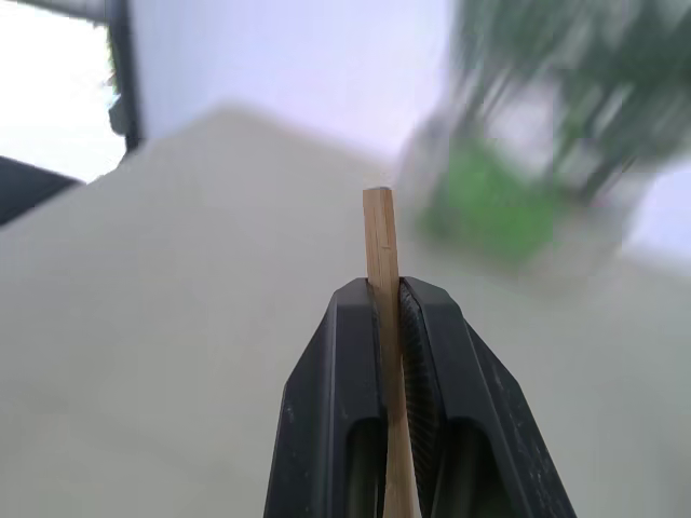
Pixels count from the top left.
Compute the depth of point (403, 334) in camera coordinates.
0.088 m, roughly.
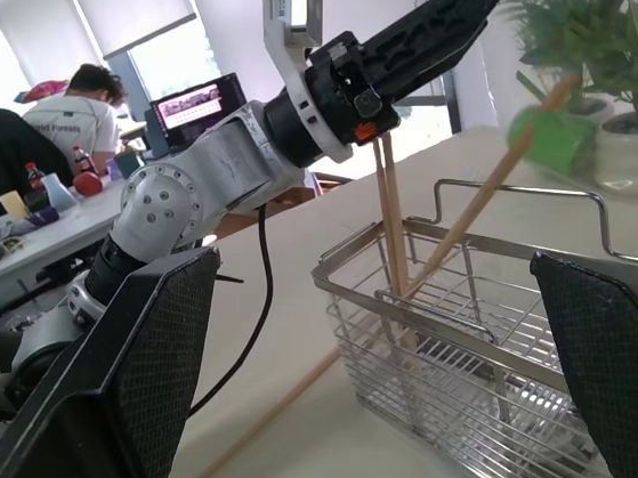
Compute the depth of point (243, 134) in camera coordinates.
0.272 m, roughly.
